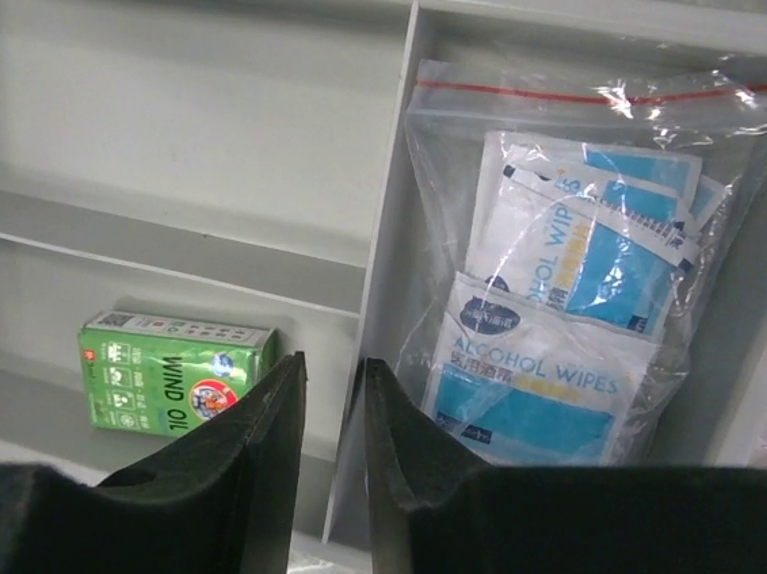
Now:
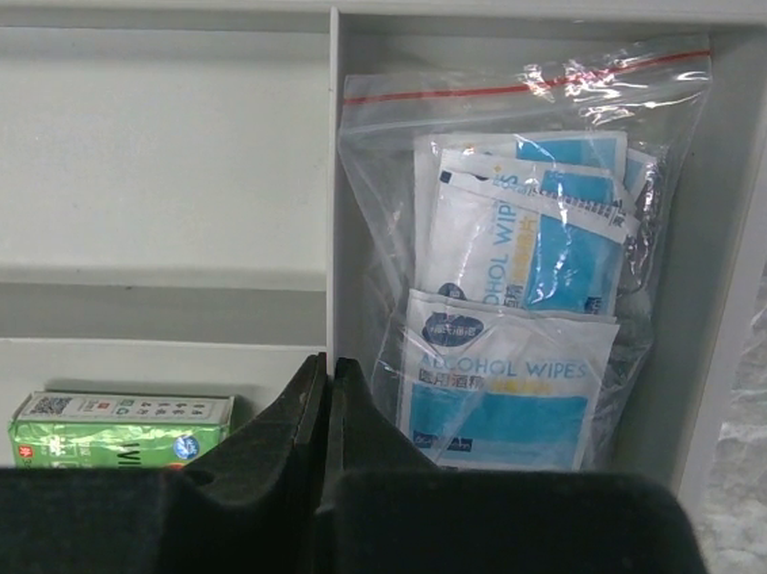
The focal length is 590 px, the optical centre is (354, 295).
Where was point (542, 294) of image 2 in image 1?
moved
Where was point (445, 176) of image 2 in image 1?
moved
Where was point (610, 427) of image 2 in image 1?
moved
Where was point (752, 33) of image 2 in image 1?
moved
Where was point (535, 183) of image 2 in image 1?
moved
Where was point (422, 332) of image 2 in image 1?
moved
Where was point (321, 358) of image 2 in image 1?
moved
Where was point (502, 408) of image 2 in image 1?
moved
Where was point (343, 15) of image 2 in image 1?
moved
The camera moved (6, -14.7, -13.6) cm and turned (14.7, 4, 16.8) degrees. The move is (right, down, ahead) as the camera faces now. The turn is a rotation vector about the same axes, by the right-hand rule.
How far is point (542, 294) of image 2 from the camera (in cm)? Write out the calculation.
Same point in image 1: it moved, so can't triangulate
Estimated depth ≈ 13.9 cm
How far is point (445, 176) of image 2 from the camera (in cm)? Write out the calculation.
Same point in image 1: it moved, so can't triangulate
Estimated depth ≈ 13.3 cm
